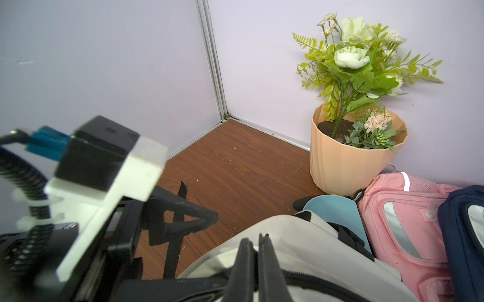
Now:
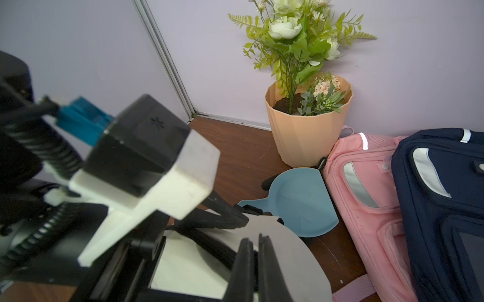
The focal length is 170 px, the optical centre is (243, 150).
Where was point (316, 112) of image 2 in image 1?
[365, 144]
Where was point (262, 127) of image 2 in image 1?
[294, 144]
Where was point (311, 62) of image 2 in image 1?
[369, 94]
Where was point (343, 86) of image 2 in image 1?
[396, 122]
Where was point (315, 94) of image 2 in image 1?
[367, 126]
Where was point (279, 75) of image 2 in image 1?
[329, 99]
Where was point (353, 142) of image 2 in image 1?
[394, 180]
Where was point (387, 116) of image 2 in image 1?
[439, 163]
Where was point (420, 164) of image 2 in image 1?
[475, 224]
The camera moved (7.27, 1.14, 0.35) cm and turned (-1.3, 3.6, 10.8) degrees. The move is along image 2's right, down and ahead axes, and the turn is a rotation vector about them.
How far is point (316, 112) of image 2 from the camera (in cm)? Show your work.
In image 1: (365, 144)
Lens distortion: small
Corrected for the turn = (365, 144) rotated by (1.3, -3.6, -10.8) degrees = (346, 120)
Disparity in x = 346 - 316 = 30 px
Pixels from centre = 346 - 243 = 103 px
Depth = (focal length · move right - pixels from centre · move ahead) / disparity = (170 · 7.27 - 103 · 0.35) / 30 = (1235.9 - 36.05) / 30 = 1199.85 / 30 = 40.0 cm
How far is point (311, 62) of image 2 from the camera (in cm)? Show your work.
In image 1: (369, 94)
Lens distortion: small, but non-square pixels can throw off triangulation
Depth ≈ 35.6 cm
